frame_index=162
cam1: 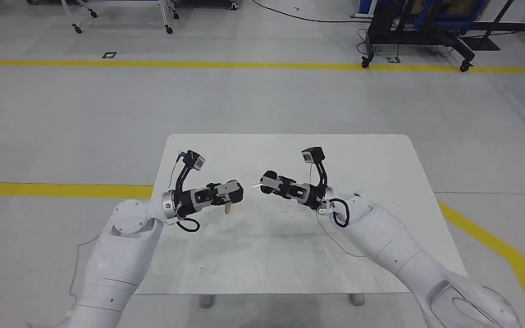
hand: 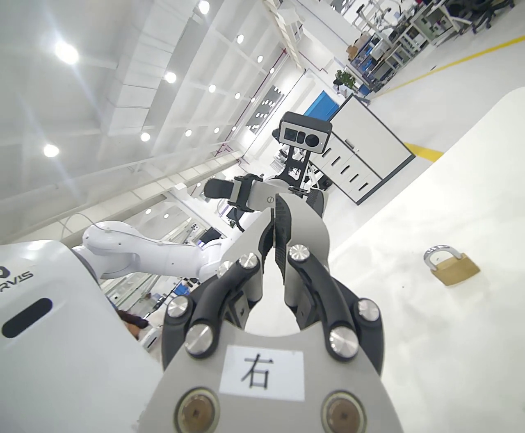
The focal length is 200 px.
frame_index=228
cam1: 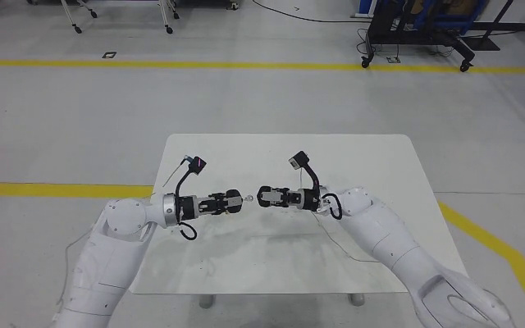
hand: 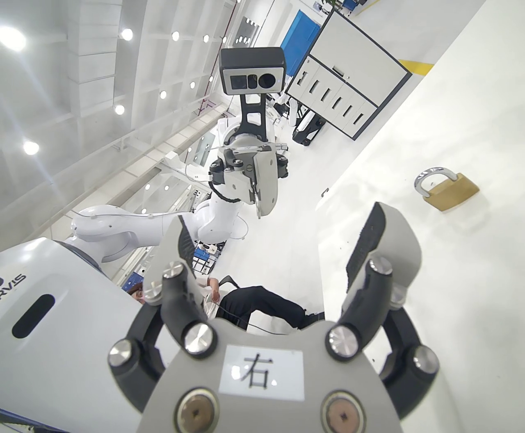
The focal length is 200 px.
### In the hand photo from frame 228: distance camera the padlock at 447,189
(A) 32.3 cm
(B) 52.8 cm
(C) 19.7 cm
(C)

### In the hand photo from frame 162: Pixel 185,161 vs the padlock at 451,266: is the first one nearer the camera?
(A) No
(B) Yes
(A)

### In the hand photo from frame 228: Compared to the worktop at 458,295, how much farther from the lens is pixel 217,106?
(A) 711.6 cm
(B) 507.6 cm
(B)

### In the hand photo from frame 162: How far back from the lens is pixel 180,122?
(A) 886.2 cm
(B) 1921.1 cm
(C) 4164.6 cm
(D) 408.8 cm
(D)

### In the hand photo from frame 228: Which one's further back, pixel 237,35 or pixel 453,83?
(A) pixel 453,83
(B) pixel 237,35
(B)

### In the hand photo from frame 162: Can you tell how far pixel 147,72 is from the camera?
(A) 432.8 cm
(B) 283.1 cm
(B)

